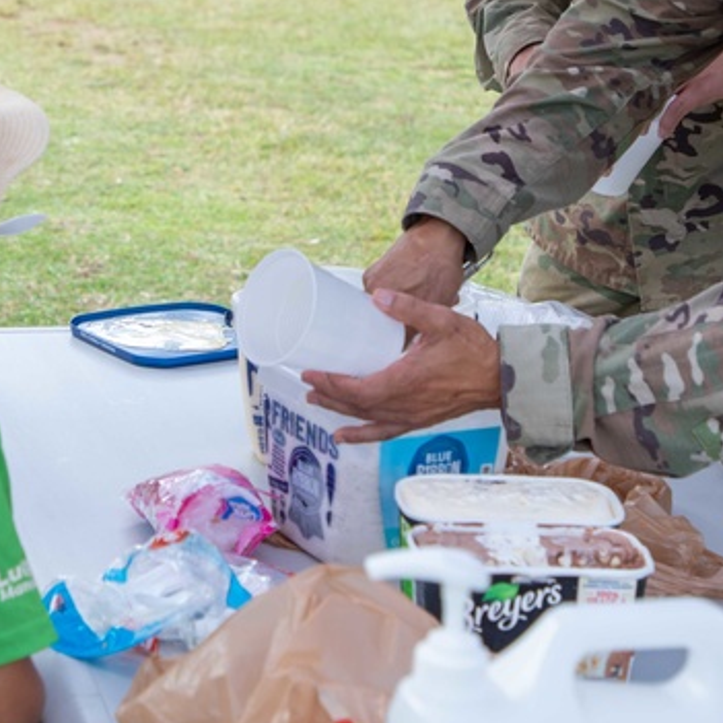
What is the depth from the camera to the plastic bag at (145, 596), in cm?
159.9
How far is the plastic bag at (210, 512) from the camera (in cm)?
179.6
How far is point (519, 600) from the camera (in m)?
1.416
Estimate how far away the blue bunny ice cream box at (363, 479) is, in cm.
172.9
